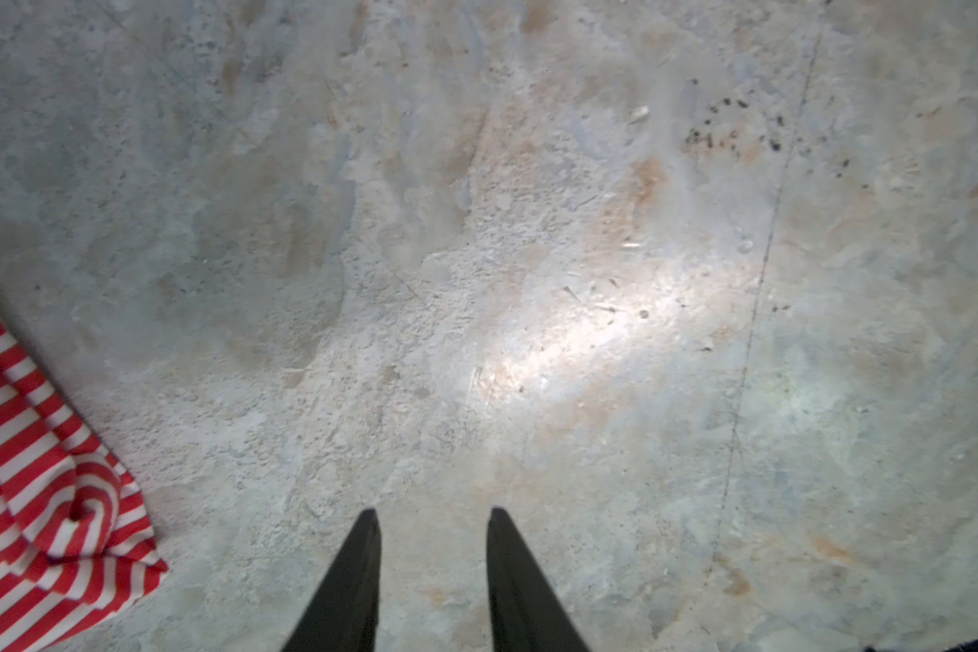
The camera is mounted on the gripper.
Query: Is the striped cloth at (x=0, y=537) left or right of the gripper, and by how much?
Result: 13.3cm left
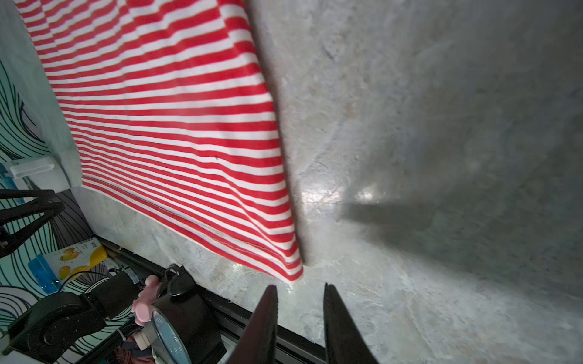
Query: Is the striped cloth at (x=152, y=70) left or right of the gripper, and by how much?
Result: 10.5cm left
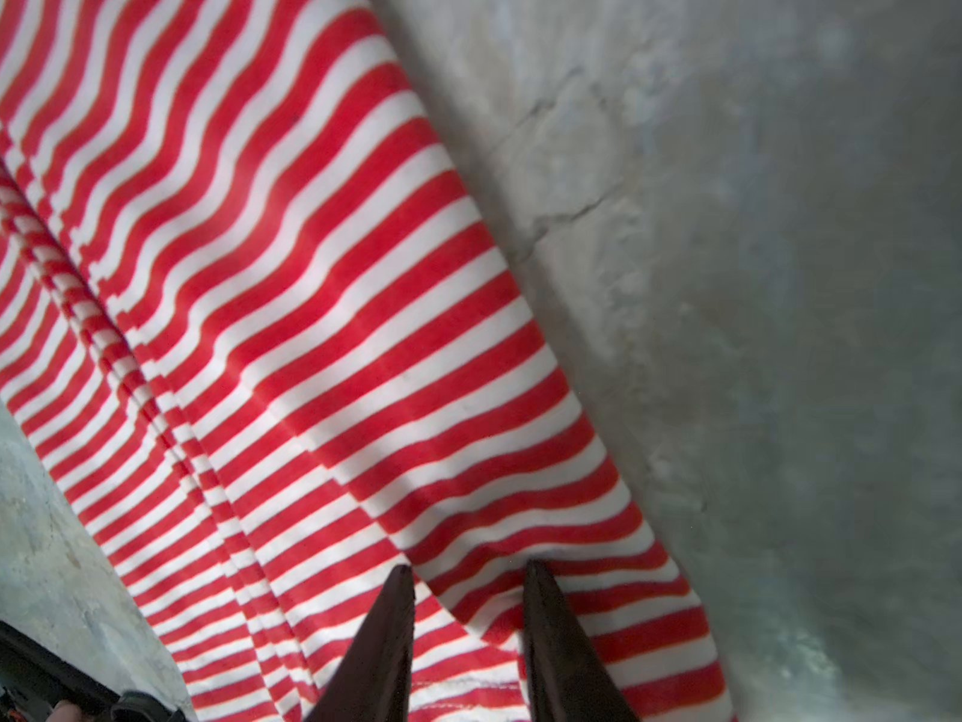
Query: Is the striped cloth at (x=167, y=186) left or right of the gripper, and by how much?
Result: 6.6cm left
